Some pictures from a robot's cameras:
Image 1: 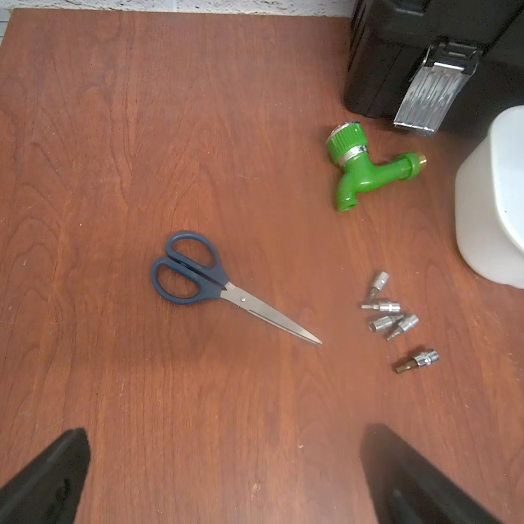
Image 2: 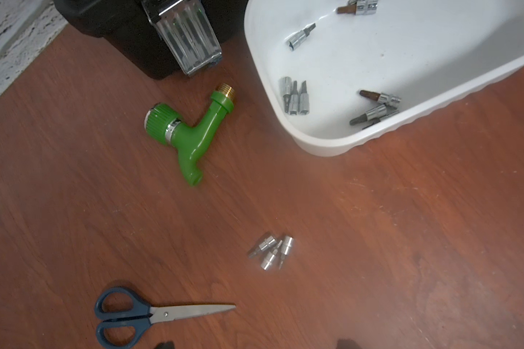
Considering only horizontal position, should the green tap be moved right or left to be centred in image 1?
left
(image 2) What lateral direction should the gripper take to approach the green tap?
left
